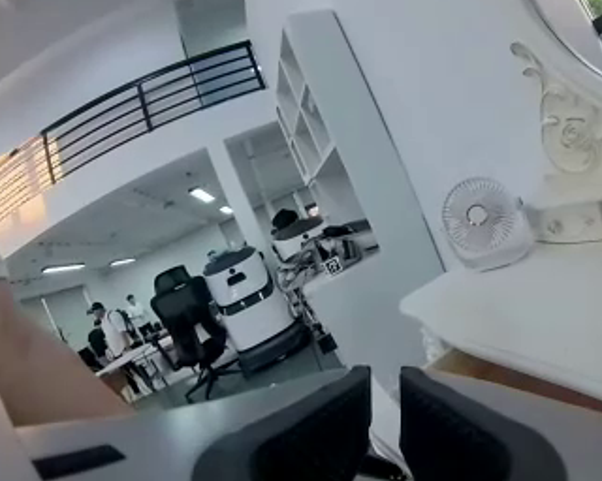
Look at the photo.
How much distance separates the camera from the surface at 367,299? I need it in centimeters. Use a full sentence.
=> Looking through the camera, the surface at 367,299 is about 119.7 cm away.
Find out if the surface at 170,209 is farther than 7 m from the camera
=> No.
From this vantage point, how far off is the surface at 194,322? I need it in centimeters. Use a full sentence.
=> Measured from the camera, the surface at 194,322 is 244.0 cm away.
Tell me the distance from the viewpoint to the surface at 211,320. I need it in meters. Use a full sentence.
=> The surface at 211,320 lies at roughly 2.557 m from the camera.
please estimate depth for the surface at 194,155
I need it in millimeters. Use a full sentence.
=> From where the picture was taken, the surface at 194,155 is about 3439 mm away.
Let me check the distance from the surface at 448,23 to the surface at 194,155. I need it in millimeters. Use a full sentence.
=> The direct distance between the surface at 448,23 and the surface at 194,155 works out to 3367 mm.
